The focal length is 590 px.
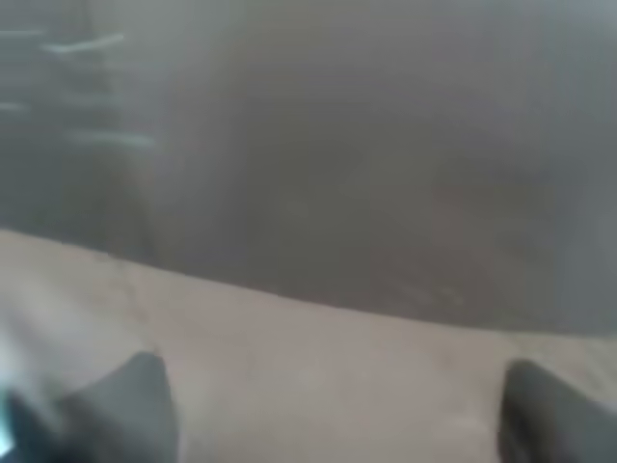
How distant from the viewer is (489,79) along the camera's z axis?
29.4cm

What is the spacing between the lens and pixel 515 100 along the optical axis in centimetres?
29.3

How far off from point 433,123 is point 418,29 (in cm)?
4.8

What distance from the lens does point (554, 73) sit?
0.289 metres

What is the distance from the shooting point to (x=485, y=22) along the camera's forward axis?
0.960 feet

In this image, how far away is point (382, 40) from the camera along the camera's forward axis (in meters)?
0.300

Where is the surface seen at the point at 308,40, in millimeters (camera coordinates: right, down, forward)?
(-1, -100, 306)

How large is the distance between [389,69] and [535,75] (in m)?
0.071

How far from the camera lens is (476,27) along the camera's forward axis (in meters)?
0.293

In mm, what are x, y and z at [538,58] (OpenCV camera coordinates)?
(111, -85, 290)

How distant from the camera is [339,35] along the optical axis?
0.303 metres

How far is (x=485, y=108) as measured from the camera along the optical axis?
296 mm

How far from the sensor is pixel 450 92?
29.8cm

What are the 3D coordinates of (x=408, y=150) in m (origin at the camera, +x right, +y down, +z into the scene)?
(0.050, -0.042, 0.302)

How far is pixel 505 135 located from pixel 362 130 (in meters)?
0.072
